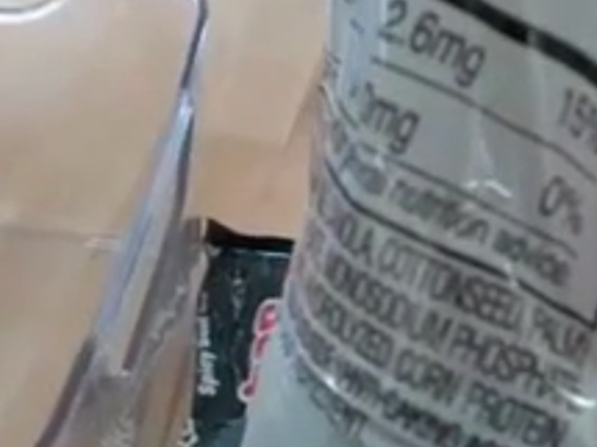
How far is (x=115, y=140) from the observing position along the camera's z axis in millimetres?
357

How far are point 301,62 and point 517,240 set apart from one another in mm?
343

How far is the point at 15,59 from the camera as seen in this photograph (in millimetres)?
392

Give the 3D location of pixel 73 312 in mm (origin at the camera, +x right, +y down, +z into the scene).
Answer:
(-71, 29, 300)

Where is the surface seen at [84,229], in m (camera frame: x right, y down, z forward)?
(-0.074, 0.002, 0.325)

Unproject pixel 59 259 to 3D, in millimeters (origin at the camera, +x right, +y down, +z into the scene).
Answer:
(-80, 12, 316)

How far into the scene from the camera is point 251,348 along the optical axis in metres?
0.259

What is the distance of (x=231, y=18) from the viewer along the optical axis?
0.412 metres

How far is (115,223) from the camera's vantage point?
32.7 centimetres

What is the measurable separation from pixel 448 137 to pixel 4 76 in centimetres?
35.5

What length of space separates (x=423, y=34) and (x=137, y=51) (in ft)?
1.149

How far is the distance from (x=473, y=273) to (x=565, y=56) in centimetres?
1.5

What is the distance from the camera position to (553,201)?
0.055 meters

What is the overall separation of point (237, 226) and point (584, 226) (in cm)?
27.4

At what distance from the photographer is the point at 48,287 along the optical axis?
0.307 metres

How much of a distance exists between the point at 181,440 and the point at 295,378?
0.189m

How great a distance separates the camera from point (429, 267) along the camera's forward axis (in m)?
0.060

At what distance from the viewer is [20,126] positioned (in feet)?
1.189
